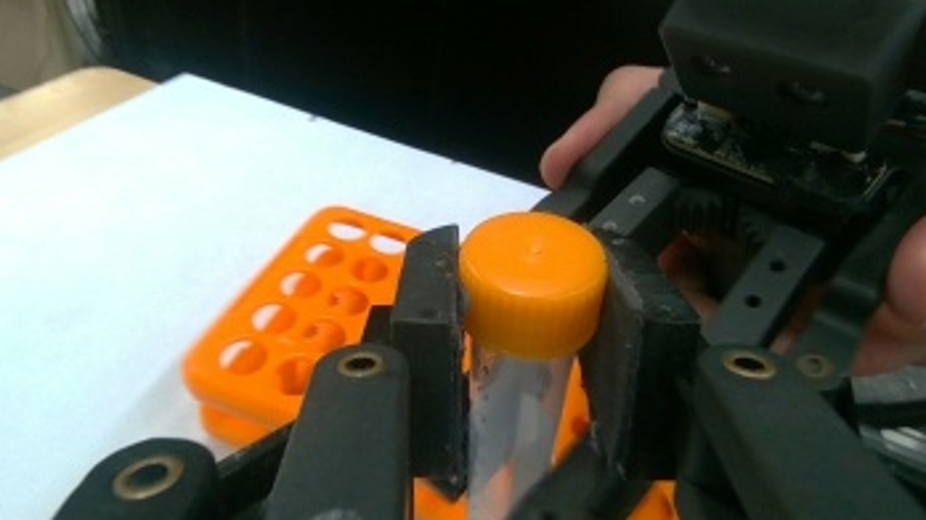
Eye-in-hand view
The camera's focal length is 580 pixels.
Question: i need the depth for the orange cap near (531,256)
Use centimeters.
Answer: roughly 9.4 centimeters

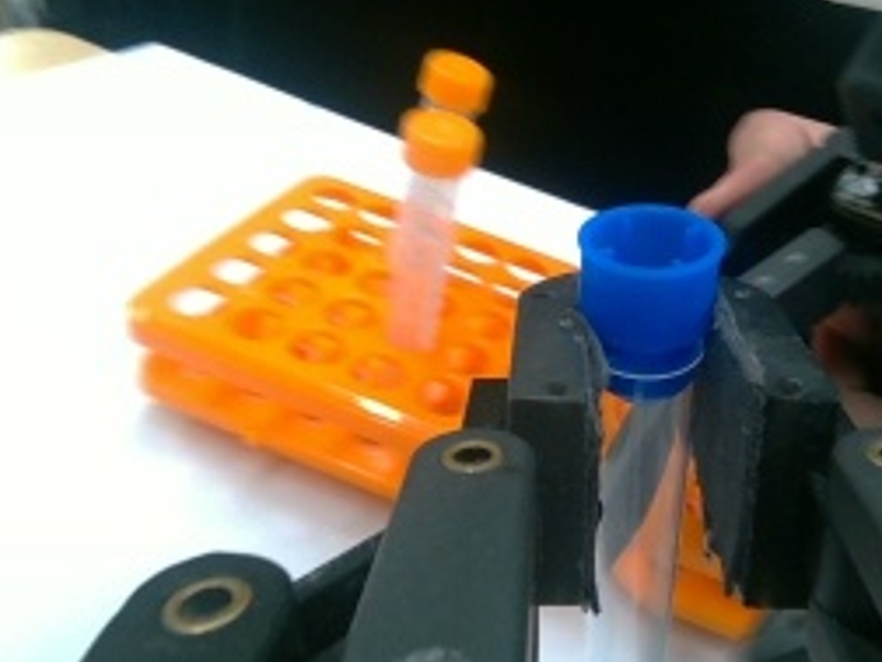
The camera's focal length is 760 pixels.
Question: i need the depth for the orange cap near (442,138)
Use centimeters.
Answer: roughly 20.9 centimeters

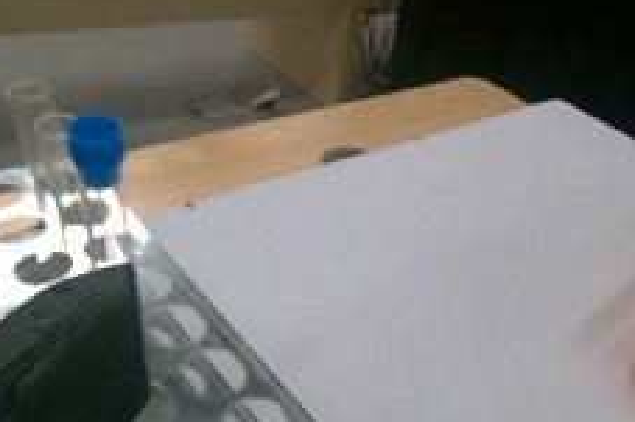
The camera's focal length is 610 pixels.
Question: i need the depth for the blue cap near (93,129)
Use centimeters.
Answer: roughly 18.2 centimeters

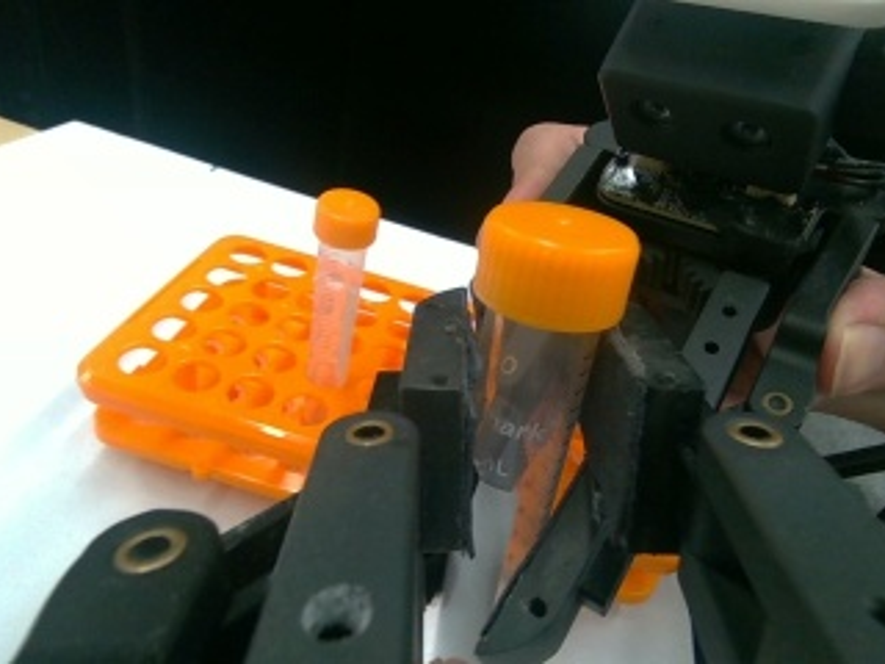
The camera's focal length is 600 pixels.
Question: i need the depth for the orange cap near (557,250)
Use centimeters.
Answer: roughly 7.7 centimeters

